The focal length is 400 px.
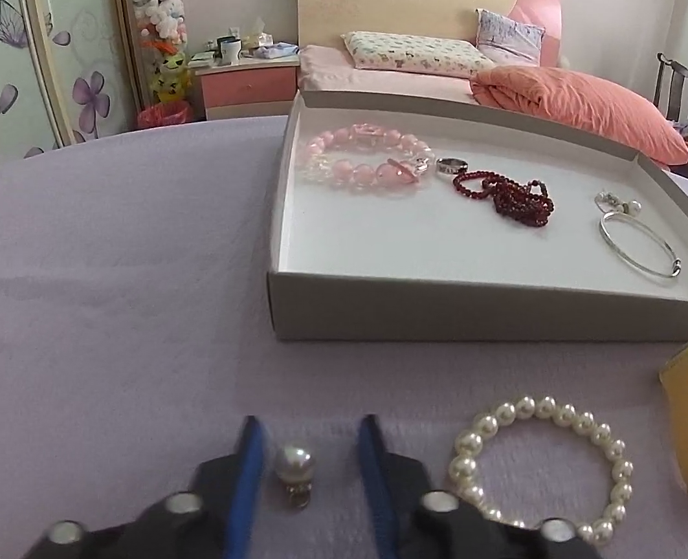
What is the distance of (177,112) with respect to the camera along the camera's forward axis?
1.65 metres

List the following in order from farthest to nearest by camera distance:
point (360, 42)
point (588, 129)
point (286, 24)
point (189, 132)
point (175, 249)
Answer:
1. point (286, 24)
2. point (360, 42)
3. point (588, 129)
4. point (189, 132)
5. point (175, 249)

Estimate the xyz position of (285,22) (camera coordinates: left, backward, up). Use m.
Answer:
(0.266, -1.722, 1.334)

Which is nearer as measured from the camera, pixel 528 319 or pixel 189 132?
pixel 528 319

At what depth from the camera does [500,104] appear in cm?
125.3

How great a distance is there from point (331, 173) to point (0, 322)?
0.21 m

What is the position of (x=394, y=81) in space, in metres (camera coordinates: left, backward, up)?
(-0.207, -1.413, 0.780)

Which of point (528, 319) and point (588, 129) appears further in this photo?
point (588, 129)

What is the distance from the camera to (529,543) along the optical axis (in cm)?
6.2

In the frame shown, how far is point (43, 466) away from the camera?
0.332 ft

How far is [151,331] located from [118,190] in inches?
5.33

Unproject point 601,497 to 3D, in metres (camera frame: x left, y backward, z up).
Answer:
(-0.097, -0.107, -0.075)

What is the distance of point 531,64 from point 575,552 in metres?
2.31

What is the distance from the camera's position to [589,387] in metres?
0.14

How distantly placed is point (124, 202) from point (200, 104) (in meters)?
1.83

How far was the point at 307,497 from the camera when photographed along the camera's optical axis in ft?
0.35

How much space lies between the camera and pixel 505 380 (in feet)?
0.47

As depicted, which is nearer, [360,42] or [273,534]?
[273,534]

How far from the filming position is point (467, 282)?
13.0 centimetres

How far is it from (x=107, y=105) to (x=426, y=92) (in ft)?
4.53

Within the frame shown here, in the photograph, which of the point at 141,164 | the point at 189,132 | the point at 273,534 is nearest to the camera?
the point at 273,534

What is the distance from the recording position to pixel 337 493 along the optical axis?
0.11 m

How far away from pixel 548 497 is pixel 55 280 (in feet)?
0.80
